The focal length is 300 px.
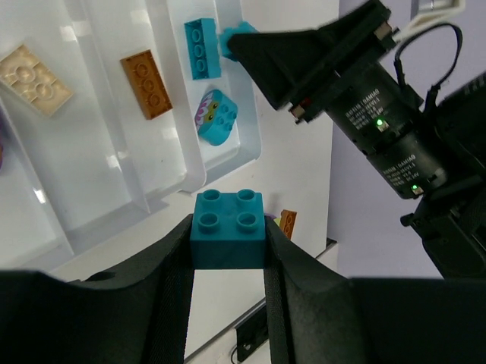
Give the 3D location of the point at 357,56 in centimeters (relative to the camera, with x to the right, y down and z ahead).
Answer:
(8.5, -9.4, 21.6)

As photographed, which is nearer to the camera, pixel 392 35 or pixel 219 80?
pixel 392 35

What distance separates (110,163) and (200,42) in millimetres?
171

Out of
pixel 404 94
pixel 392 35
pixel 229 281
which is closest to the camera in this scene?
pixel 392 35

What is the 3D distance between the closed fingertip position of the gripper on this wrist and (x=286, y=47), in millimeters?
152

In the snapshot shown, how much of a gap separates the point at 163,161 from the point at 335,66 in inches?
8.49

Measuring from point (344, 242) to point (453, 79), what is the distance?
1.402 ft

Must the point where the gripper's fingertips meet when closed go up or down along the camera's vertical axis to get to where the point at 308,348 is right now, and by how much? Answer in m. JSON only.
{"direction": "down", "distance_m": 0.017}

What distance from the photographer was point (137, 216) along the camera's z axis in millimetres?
311

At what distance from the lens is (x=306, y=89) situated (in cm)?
23.0

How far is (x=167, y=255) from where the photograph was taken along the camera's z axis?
91mm

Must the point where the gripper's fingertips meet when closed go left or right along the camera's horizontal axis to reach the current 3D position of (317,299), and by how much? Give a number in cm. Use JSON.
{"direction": "right", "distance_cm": 1.8}

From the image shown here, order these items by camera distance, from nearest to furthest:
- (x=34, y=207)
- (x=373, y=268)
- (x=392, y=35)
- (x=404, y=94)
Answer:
1. (x=392, y=35)
2. (x=404, y=94)
3. (x=34, y=207)
4. (x=373, y=268)

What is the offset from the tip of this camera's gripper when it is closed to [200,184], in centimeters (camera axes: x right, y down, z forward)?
(-4.4, -1.7, 20.7)

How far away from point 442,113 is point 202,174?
0.244 meters

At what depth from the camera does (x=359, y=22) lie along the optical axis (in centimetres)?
20.1

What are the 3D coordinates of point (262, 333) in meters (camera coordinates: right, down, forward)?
(0.039, 0.288, 0.569)

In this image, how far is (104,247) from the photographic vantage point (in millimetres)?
315

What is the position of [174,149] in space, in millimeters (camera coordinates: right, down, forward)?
(-81, -41, 357)

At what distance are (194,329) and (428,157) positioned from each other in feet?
1.269

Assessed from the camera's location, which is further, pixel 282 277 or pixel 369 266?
pixel 369 266

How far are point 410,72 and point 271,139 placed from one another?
1.044 feet

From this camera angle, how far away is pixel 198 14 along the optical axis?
35.0 centimetres

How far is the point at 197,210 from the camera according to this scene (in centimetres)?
13.6

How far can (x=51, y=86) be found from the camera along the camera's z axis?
233mm

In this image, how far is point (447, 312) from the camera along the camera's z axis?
0.106ft
